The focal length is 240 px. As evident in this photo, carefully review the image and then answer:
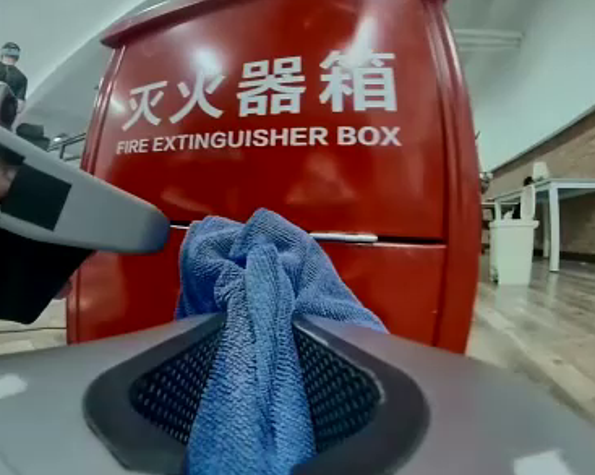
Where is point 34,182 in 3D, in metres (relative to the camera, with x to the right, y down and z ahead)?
(-0.098, -0.017, 0.060)

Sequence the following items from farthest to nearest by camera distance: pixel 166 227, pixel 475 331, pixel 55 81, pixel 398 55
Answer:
pixel 55 81 → pixel 475 331 → pixel 398 55 → pixel 166 227

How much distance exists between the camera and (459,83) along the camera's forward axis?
12.7cm

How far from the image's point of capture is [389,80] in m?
0.134

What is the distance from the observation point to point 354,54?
13.6cm

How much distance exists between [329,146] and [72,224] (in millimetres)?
139

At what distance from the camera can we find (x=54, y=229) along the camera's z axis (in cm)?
6.9

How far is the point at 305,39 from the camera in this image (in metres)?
0.141

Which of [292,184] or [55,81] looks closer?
[292,184]

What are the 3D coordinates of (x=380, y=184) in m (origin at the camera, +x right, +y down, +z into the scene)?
(0.048, -0.030, 0.138)

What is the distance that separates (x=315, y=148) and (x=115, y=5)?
119.14 inches

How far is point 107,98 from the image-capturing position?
175 millimetres

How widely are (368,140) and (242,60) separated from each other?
0.110 meters

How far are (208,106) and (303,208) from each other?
100mm

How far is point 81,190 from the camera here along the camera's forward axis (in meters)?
0.074

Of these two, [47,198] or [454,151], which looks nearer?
[47,198]

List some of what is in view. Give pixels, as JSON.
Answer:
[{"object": "blue microfibre cloth", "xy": [266, 258]}]

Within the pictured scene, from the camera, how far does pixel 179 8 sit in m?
0.150
